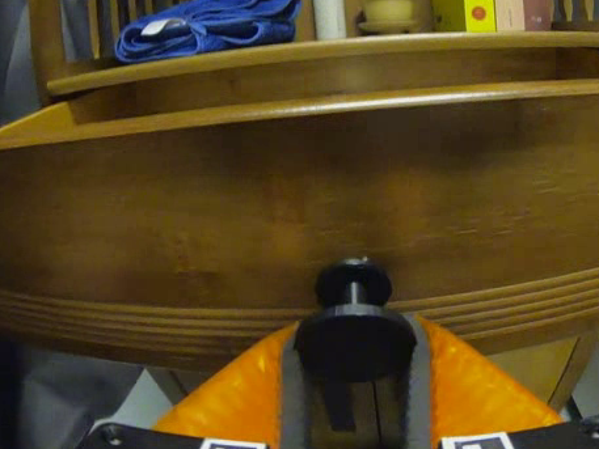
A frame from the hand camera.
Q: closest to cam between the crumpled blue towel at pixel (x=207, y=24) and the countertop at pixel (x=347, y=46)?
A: the countertop
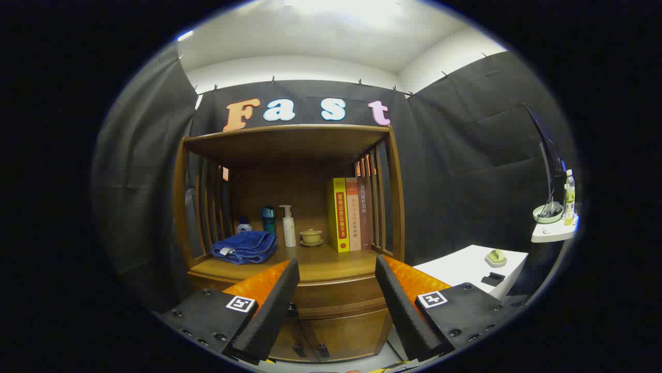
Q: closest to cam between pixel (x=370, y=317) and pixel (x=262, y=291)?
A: pixel (x=262, y=291)
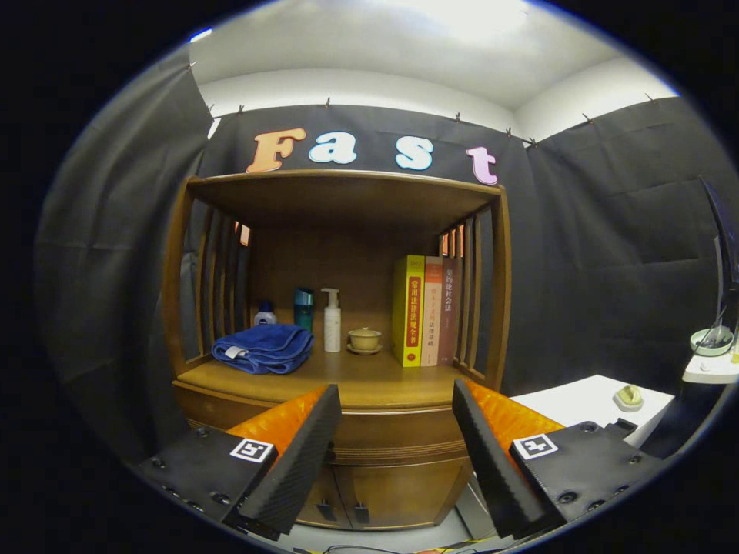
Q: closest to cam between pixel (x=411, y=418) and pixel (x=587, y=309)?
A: pixel (x=411, y=418)
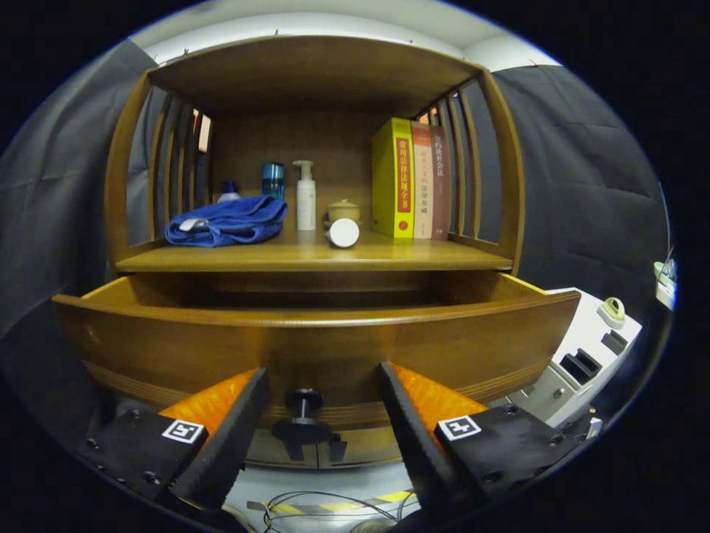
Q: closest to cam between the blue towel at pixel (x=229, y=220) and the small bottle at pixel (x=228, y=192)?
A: the blue towel
